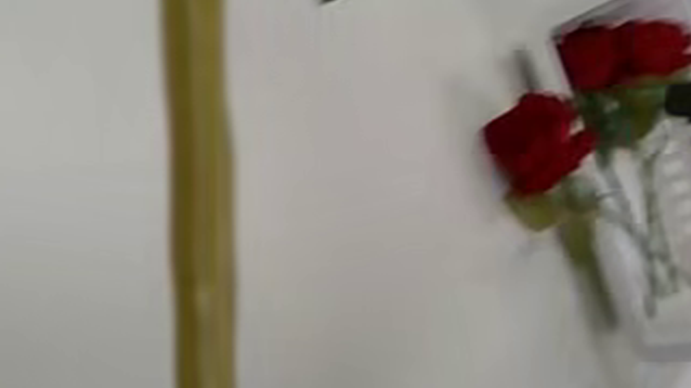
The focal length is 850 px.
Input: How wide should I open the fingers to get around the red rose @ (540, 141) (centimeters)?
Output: 8.0 centimeters
